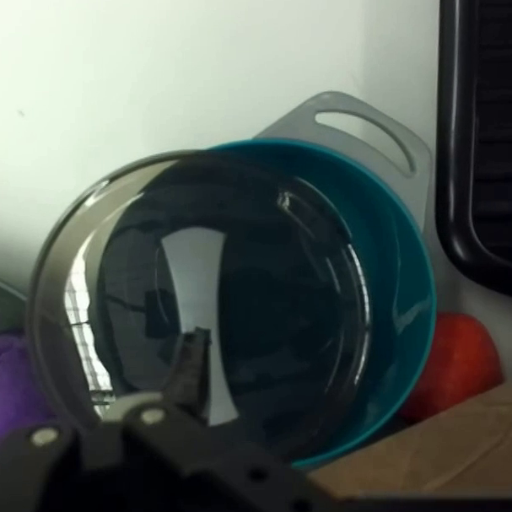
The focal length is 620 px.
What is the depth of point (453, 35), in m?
0.247
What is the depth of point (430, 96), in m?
0.276
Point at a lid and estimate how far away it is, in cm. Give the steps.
Location: (201, 242)
Endpoints: (36, 270), (367, 321)
Size in pixels = sqrt((367 - 36)^2 + (321 - 270)^2) = 335 px
Physical size: about 10.8 cm
Depth = focal length * physical size / size in pixels = 620 * 10.8 / 335 = 20.0 cm
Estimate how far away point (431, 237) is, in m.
0.285
